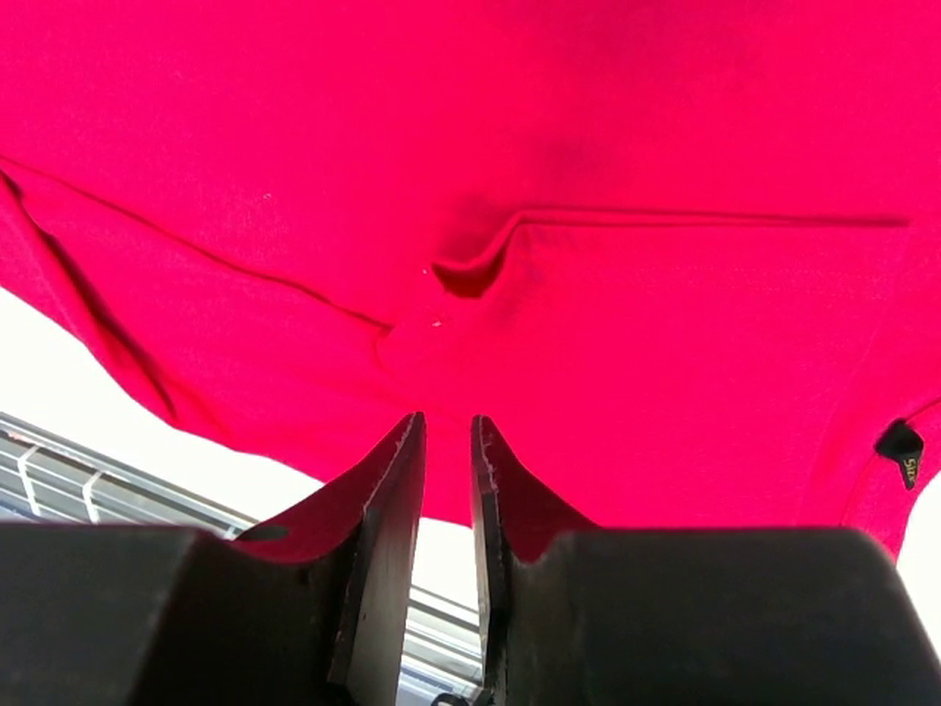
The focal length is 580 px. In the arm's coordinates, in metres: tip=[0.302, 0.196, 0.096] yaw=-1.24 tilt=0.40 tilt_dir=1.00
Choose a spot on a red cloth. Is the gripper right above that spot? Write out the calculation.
Red cloth: at (262, 197)
Going straight down, the gripper lands at: (509, 296)
Gap right in the picture ≈ -0.097 m
Gap up in the picture ≈ 0.028 m
Picture right, in the arm's axes = (cos(yaw), sin(yaw)) = (cos(-1.24), sin(-1.24)) = (0.325, -0.946)
Picture up, in the arm's axes = (-sin(yaw), cos(yaw)) = (0.946, 0.325)
Move = gap right * picture right + gap up * picture up = -0.097 * (0.325, -0.946) + 0.028 * (0.946, 0.325) = (-0.005, 0.101) m
Goal = tip + move = (0.302, 0.196) + (-0.005, 0.101) = (0.297, 0.297) m
Length of the move = sqrt((-0.005)^2 + 0.101^2) = 0.101 m
Lined up (within 0.02 m)? 0.101 >= 0.02, so no
